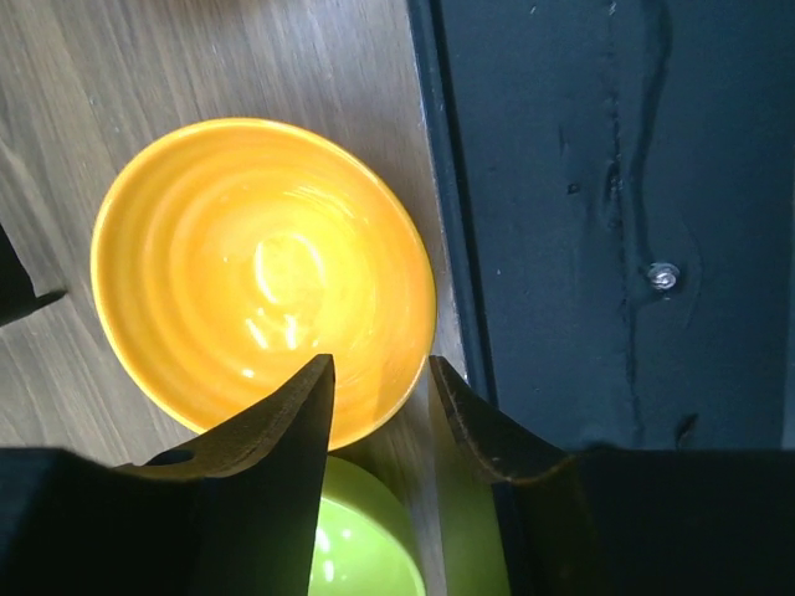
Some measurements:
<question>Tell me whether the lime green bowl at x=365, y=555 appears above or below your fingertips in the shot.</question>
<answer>below</answer>
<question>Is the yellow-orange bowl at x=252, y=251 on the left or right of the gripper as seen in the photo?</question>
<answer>left</answer>
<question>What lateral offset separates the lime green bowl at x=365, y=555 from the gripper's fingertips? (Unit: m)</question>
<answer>left 0.011 m</answer>
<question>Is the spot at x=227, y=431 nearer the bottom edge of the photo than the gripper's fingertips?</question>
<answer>yes</answer>
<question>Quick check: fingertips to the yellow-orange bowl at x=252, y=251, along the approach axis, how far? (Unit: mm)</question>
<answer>63 mm</answer>
